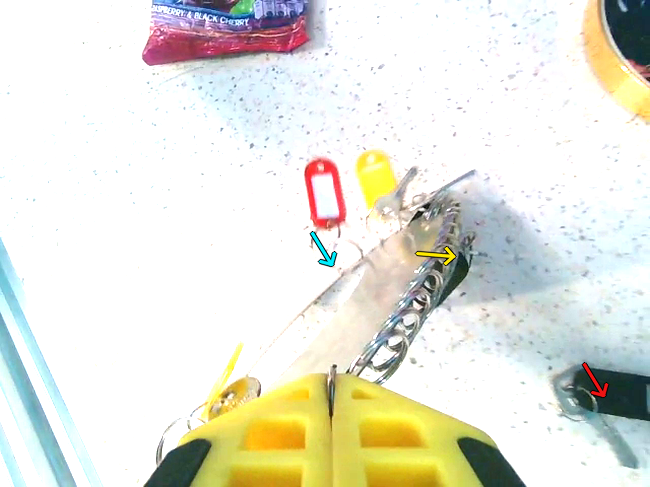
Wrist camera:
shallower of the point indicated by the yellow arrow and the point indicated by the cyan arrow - The point indicated by the yellow arrow
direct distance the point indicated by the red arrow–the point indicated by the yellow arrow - 13 cm
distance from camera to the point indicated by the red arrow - 20 cm
